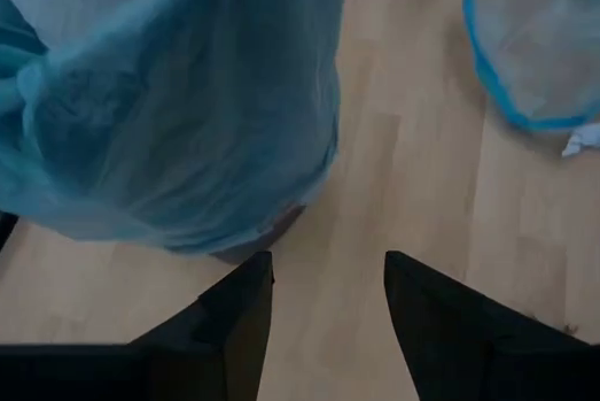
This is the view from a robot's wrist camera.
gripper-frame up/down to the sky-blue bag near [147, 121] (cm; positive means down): -4.0
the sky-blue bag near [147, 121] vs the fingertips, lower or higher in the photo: higher
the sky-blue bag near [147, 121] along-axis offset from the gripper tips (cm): 2.6
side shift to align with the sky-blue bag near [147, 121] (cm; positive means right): -5.9
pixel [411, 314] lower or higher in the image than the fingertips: lower
